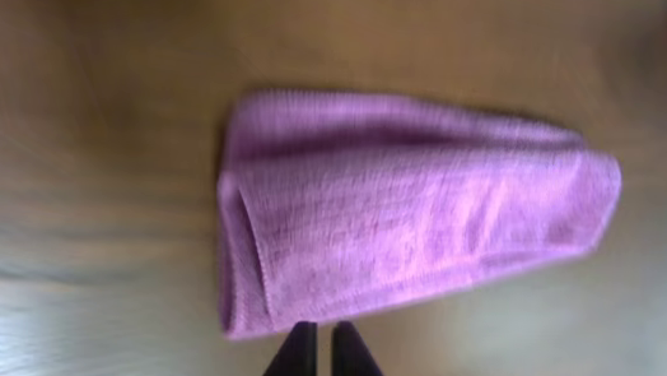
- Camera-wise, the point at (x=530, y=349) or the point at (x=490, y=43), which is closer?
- The point at (x=490, y=43)
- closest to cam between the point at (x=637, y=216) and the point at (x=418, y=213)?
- The point at (x=418, y=213)
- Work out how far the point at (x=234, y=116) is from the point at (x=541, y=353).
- 34.3 cm
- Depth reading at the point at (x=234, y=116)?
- 19.5 cm
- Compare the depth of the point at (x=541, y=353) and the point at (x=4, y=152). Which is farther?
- The point at (x=541, y=353)
